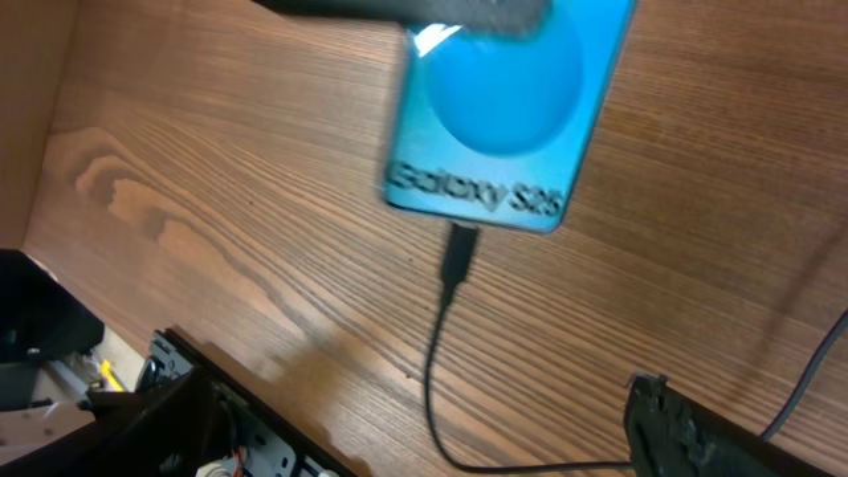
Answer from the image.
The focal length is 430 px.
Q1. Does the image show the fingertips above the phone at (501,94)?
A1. no

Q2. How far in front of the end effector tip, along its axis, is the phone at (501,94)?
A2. 7.3 cm

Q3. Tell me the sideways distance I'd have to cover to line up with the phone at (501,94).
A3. 2.6 cm right

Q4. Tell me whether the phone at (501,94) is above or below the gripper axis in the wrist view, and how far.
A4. 5.6 cm up

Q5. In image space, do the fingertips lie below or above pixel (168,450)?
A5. above

